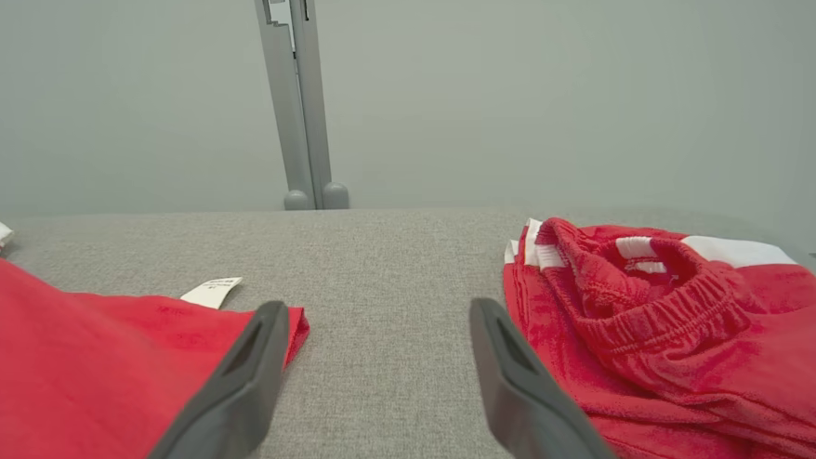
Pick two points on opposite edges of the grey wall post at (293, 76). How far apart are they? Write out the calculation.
Physical size ≈ 7.0 cm
Edges: (268, 80), (320, 72)
Size in the image = sqrt((320 - 268)^2 + (80 - 72)^2) = 53 px
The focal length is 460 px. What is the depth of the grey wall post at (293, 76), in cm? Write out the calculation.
Depth = focal length * physical size / size in the image = 460 * 7.0 / 53 = 60.8 cm
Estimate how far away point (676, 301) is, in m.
0.18
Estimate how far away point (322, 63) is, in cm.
60.4
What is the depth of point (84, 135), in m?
0.66
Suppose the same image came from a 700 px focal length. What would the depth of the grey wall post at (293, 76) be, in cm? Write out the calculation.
Depth = focal length * physical size / size in the image = 700 * 7.0 / 53 = 92.5 cm
